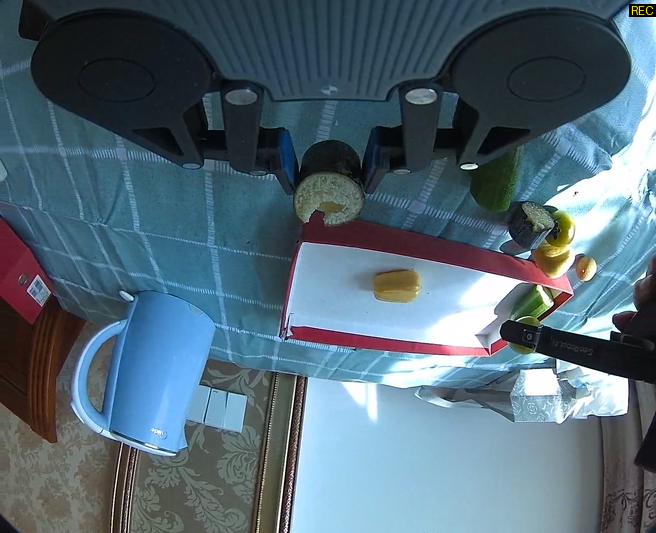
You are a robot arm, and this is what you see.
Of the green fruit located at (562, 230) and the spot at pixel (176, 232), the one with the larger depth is the spot at pixel (176, 232).
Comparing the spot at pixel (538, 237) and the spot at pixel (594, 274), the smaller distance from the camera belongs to the spot at pixel (538, 237).
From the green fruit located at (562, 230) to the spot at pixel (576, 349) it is 12.6 centimeters.
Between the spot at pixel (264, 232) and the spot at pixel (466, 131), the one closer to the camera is the spot at pixel (466, 131).
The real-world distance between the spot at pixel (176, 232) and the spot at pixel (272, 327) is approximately 21.7 centimeters.
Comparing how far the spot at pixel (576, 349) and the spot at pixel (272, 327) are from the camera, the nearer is the spot at pixel (576, 349).
